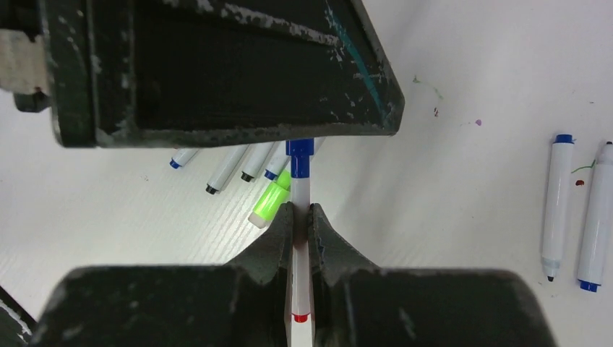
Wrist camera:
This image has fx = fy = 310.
In terms of distance to the camera, between the surface at [165, 157] and the surface at [586, 129] the larger belongs to the surface at [165, 157].
The surface at [117, 230] lies at roughly 237 millimeters from the camera.
From the surface at [180, 238] to the surface at [566, 46] it is 283 millimeters.
The surface at [180, 238] sits 227 millimeters from the camera.
